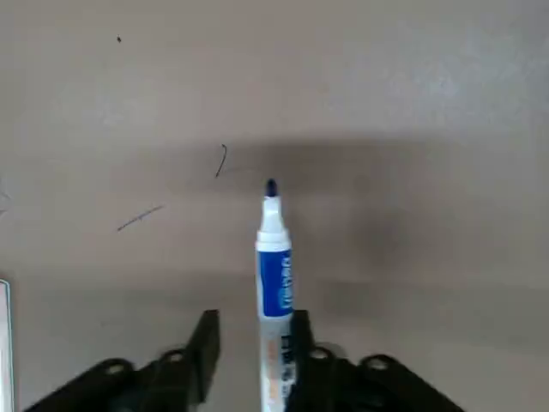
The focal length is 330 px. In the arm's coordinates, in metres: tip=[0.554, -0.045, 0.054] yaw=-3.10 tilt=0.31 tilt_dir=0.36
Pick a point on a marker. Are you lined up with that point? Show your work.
Marker: pixel (274, 275)
Where the gripper would land: (286, 279)
Error right in the picture ≈ 0.013 m (measured parallel to the ground, though from here the point appears left of the landing spot)
Error up in the picture ≈ 0.033 m
Picture right, in the arm's axes = (cos(yaw), sin(yaw)) = (cos(-3.10), sin(-3.10)) = (-0.999, -0.042)
Picture up, in the arm's axes = (-sin(yaw), cos(yaw)) = (0.042, -0.999)
Move = error right × picture right + error up × picture up = 0.013 × (-0.999, -0.042) + 0.033 × (0.042, -0.999) = (-0.012, -0.034) m
Target = tip + move = (0.554, -0.045) + (-0.012, -0.034) = (0.542, -0.079) m
Length of the move = √((-0.012)² + (-0.034)²) = 0.036 m
Lined up (within 0.02 m)? 0.036 ≥ 0.02, so no
